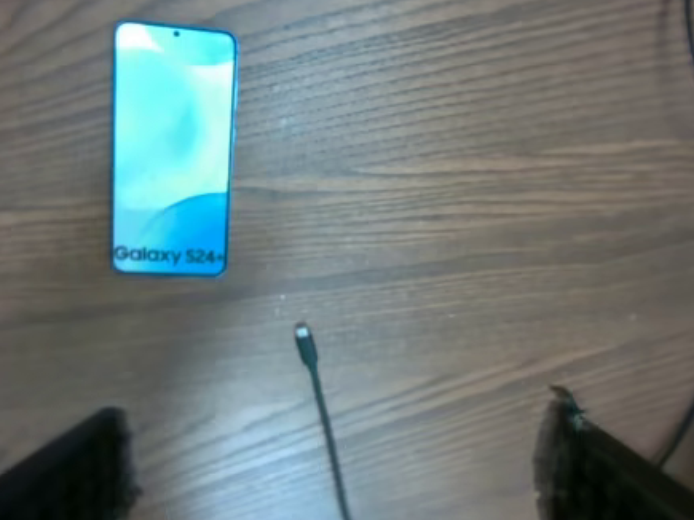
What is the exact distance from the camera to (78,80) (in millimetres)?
308

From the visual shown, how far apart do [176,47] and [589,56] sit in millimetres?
289

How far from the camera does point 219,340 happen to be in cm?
36.1

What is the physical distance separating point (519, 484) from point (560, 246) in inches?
8.00

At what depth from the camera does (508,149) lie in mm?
380

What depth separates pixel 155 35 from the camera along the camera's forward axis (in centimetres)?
30.4

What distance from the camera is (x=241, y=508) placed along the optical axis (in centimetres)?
39.2

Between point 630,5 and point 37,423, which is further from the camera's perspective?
point 630,5

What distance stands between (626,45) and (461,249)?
19.1 cm

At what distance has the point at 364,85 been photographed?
0.347 metres

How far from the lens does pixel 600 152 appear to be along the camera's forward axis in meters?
0.397

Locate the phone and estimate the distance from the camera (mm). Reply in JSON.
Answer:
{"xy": [174, 145], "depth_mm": 320}

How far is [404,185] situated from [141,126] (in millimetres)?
179

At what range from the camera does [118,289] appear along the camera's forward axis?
339 mm

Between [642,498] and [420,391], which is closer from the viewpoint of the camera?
[642,498]

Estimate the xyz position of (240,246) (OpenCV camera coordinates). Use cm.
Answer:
(-7.3, -0.9, 35.1)

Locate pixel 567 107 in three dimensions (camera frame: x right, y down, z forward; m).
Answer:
(0.160, -0.111, 0.384)

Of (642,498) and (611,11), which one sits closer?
(642,498)
